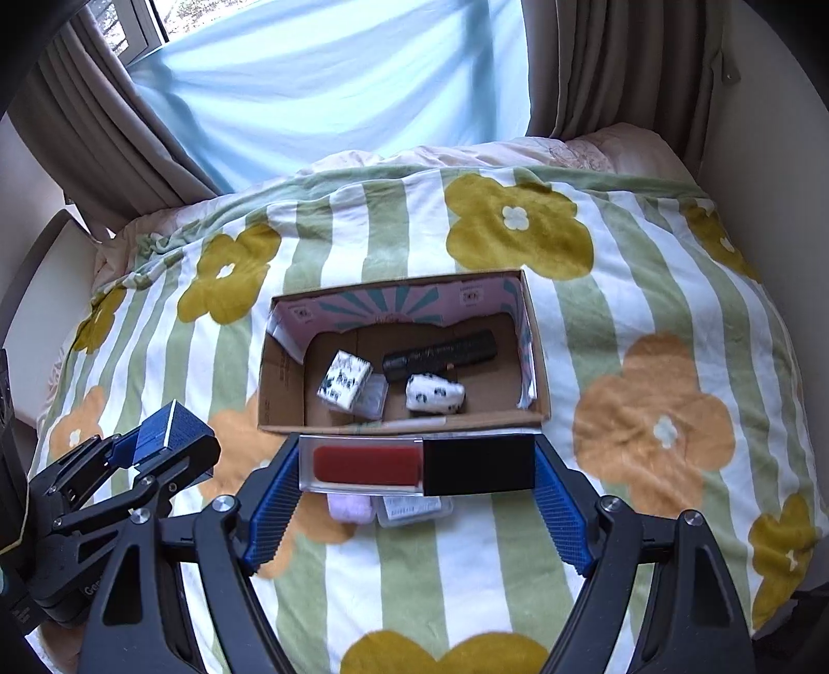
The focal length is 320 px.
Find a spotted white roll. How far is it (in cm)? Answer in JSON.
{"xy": [433, 393], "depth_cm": 37.4}
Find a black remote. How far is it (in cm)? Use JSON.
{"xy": [441, 355], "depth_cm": 40.1}
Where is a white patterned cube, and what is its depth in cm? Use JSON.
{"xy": [345, 384], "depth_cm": 38.1}
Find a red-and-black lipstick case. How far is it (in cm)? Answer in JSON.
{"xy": [417, 463], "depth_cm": 10.1}
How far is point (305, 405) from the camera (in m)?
0.427
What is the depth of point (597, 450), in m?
0.352
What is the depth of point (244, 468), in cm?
39.5
